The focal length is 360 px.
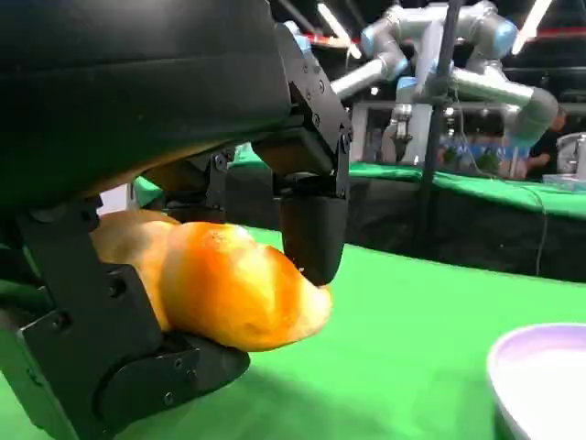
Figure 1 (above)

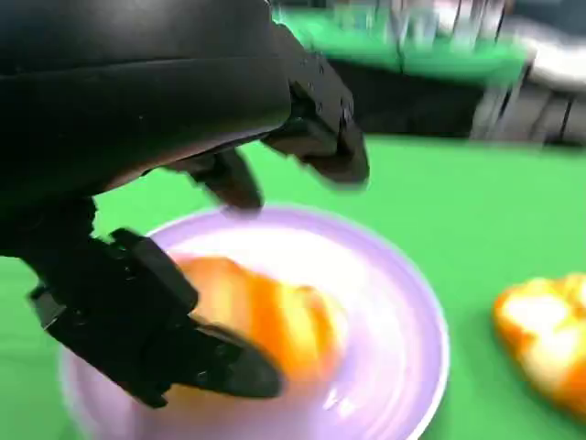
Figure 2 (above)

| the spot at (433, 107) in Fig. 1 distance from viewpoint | 73.2 cm |
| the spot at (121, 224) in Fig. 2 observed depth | 29.4 cm |
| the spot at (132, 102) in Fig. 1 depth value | 6.2 cm |
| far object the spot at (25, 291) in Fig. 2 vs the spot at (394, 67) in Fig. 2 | the spot at (394, 67) in Fig. 2 |
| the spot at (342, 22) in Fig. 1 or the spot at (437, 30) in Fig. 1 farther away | the spot at (342, 22) in Fig. 1 |
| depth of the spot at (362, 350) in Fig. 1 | 22.6 cm |
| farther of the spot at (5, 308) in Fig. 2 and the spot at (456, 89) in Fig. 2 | the spot at (456, 89) in Fig. 2 |
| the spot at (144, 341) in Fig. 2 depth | 9.5 cm |
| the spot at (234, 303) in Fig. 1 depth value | 10.9 cm |
